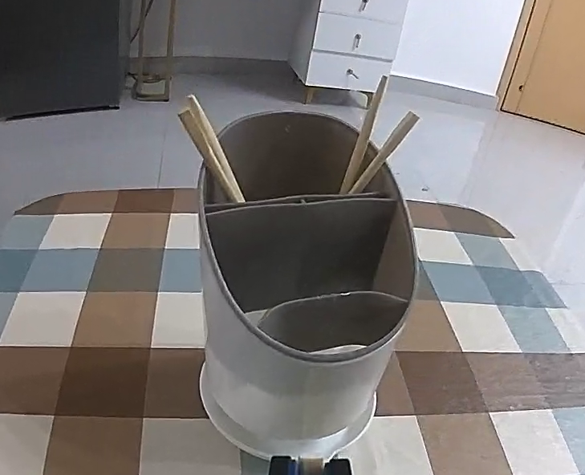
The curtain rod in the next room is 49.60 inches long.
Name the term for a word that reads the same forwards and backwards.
A palindrome
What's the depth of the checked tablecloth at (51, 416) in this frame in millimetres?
roughly 285 mm
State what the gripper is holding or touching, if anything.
Nothing that can be seen
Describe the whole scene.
A white holder with a grey divided interior stands on a table with a brown, blue and white checked covering. Pale wooden sticks rest in its back compartment. Behind the table are a shiny light floor, a white chest of drawers and a dark piece of furniture or appliance.
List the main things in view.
Utensil holder, wooden sticks, checked tablecloth, white drawers
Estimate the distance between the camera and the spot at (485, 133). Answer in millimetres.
roughly 2152 mm
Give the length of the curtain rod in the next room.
The curtain rod is 49.60 inches long.
